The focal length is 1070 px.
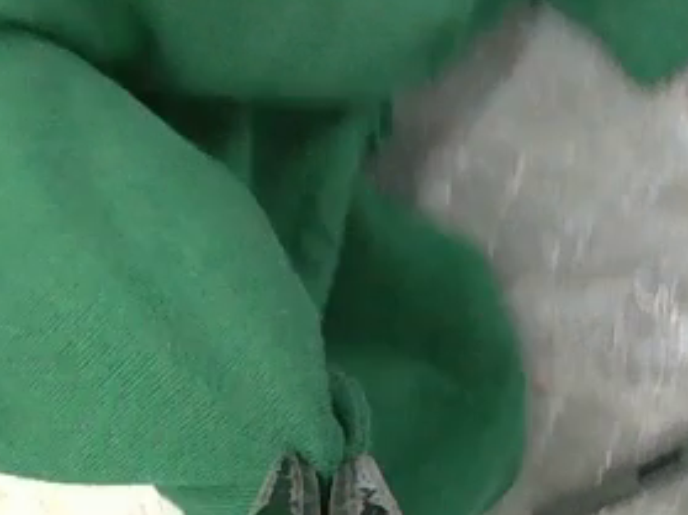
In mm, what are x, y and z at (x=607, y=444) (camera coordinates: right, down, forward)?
(67, 48, 269)

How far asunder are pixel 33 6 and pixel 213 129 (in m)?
0.052

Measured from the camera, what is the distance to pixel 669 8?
27.8cm

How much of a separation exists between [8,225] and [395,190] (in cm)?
15.0

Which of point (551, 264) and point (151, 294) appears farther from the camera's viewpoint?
point (551, 264)

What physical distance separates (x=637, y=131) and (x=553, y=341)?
58 millimetres

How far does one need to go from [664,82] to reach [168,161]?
17.2 cm

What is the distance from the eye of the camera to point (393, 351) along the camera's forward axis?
0.255 meters

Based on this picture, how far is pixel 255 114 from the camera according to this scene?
0.757 feet

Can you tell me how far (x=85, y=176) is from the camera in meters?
0.146

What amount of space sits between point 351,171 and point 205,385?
0.373 feet

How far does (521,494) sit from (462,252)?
6.4 centimetres

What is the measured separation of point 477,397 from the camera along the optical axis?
0.254 m

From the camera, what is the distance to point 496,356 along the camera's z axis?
0.259 metres

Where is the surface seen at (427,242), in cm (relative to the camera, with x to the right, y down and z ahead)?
(2.1, -0.3, 26.6)

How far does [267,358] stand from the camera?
0.133m

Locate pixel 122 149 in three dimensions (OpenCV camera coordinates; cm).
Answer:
(-3.0, -1.5, 14.8)

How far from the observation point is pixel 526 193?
280 millimetres

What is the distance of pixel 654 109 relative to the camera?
0.914ft
